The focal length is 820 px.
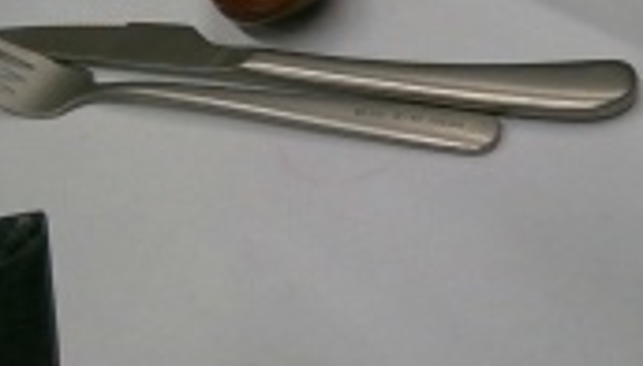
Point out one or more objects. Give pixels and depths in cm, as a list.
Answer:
- worktop (409, 349): 17.1 cm

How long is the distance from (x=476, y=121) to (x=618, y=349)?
7.0cm

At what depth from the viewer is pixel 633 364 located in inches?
6.10

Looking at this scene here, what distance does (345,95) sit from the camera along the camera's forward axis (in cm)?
22.4

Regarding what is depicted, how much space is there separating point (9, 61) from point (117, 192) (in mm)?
82

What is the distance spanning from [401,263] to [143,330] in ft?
0.205

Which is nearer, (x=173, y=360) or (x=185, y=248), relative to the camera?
(x=173, y=360)

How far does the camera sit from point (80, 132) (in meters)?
0.248

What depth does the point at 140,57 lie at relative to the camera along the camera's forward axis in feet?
0.844

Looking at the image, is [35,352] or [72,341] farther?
[72,341]

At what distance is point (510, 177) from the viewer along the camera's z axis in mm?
193

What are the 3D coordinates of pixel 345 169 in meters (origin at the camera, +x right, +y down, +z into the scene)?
(0.007, -0.003, 0.209)

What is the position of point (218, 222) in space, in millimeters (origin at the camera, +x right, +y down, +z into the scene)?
(-26, 10, 209)

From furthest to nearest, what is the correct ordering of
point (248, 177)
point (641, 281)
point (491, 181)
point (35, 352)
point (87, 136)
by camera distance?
point (87, 136)
point (248, 177)
point (491, 181)
point (641, 281)
point (35, 352)

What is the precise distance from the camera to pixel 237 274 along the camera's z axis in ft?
0.644

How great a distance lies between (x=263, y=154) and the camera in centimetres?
22.1

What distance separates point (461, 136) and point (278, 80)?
0.059 meters

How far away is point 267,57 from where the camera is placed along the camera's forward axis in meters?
0.237
